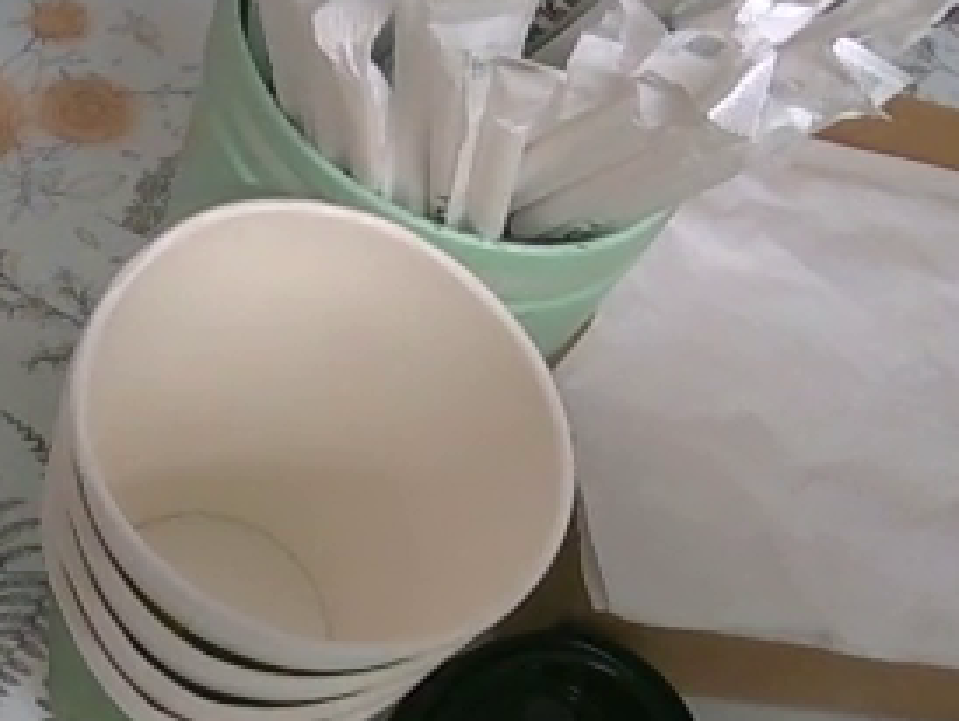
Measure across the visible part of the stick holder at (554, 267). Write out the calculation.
Real size ≈ 9.4 cm
Opposite edges: (200, 84), (585, 320)
Size in the image = √((585 - 200)² + (320 - 84)²) = 452 px
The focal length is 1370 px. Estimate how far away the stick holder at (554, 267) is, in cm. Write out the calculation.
Distance = focal length × real size / size in the image = 1370 × 9.4 / 452 = 28.5 cm
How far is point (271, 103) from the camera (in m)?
0.26
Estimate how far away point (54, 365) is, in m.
0.40
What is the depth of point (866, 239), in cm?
45.4
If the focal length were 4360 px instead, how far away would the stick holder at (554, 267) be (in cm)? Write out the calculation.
Distance = focal length × real size / size in the image = 4360 × 9.4 / 452 = 90.7 cm
